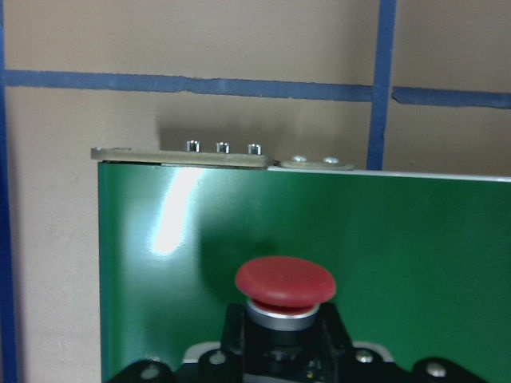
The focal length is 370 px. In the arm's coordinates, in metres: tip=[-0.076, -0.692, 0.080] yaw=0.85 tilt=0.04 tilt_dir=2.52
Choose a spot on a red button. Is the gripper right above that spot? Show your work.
Red button: pixel (290, 283)
Where the gripper would land: (286, 325)
Offset right in the image ≈ 0.001 m
Offset up in the image ≈ 0.023 m
Image right, in the arm's axes = (cos(yaw), sin(yaw)) = (cos(0.85), sin(0.85)) = (0.660, 0.751)
Image up, in the arm's axes = (-sin(yaw), cos(yaw)) = (-0.751, 0.660)
Move = offset right · image right + offset up · image up = 0.001 · (0.660, 0.751) + 0.023 · (-0.751, 0.660) = (-0.017, 0.016) m
New position = tip + move = (-0.076, -0.692) + (-0.017, 0.016) = (-0.093, -0.676) m
Length of the move = √((-0.017)² + 0.016²) = 0.023 m
Lined up (within 0.02 m)? 0.023 ≥ 0.02, so no
